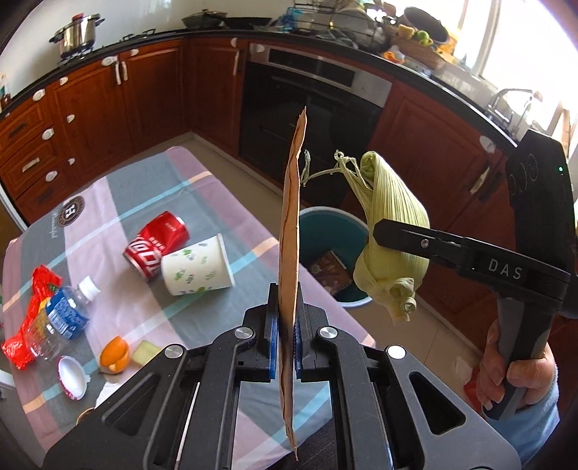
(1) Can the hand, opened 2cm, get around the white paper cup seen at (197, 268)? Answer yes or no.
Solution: No.
